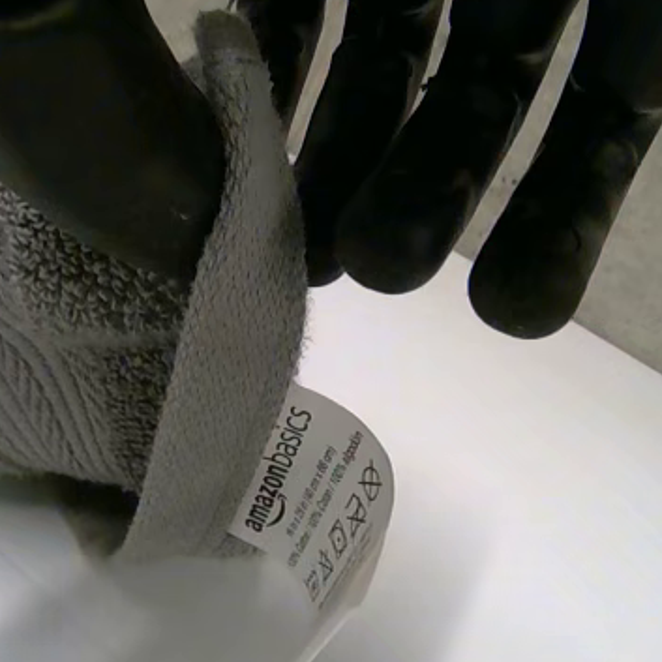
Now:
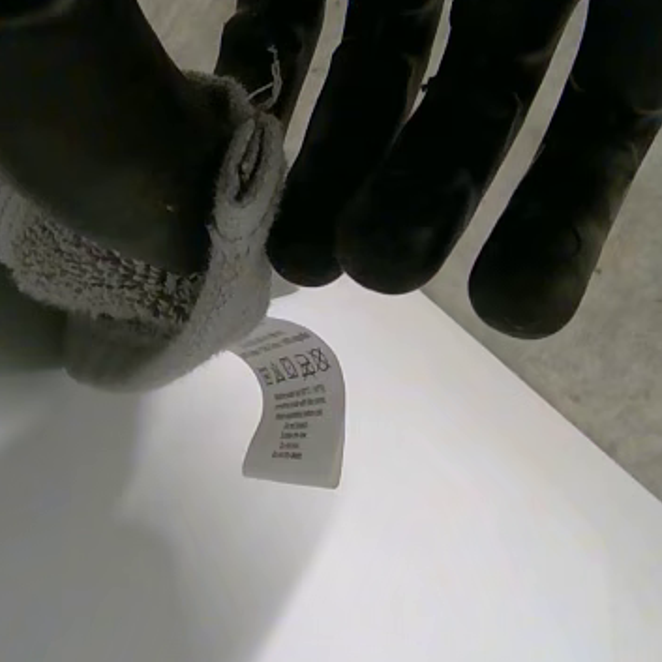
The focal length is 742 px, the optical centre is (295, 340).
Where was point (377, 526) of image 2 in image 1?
[613, 573]
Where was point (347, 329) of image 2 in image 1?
[529, 378]
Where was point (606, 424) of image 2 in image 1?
out of view
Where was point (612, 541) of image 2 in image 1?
out of view
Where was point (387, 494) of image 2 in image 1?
[613, 539]
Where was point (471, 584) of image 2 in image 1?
out of view
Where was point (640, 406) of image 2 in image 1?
out of view
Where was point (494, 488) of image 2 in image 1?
out of view
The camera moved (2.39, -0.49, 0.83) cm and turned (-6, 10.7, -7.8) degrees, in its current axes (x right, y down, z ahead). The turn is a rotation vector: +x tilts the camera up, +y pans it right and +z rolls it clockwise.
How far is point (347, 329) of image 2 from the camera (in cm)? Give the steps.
Same point in image 1: (529, 378)
Lens distortion: small
Corrected for the turn = (529, 378) rotated by (6, -10.7, 7.8) degrees = (382, 321)
Parallax in x = 382 − 347 = 35 px
Pixels from centre = 382 − 295 = 87 px
Depth = (focal length × move right − pixels from centre × move ahead) / parallax = (742 × 2.39 − 87 × 0.83) / 35 = (1773.38 − 72.21) / 35 = 1701.17 / 35 = 48.6 cm
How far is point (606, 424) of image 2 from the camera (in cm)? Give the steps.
Same point in image 1: out of view, so can't triangulate
Estimated depth ≈ 63.2 cm
